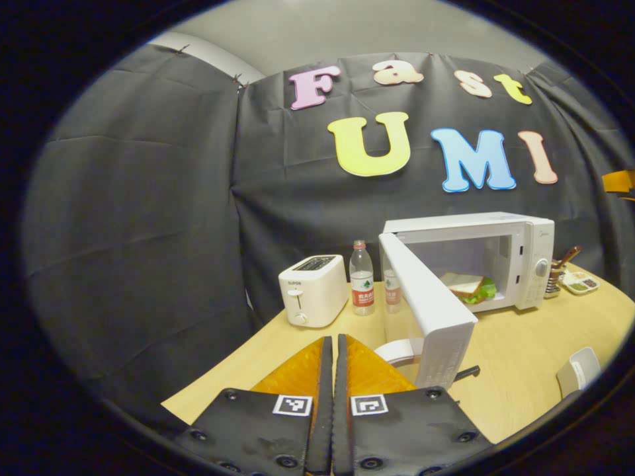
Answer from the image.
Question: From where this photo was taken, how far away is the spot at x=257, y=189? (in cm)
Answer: It's about 93.2 cm away.

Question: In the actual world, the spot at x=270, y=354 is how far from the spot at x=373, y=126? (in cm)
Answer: Close to 101.4 cm.

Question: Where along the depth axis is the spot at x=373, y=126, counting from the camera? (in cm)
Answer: Maybe 78.9 cm.

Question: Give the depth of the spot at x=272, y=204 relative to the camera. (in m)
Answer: About 0.915 m from the camera.

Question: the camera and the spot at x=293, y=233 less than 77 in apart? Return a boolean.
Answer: true

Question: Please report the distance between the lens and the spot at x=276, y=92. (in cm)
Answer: Depth: 93.5 cm.

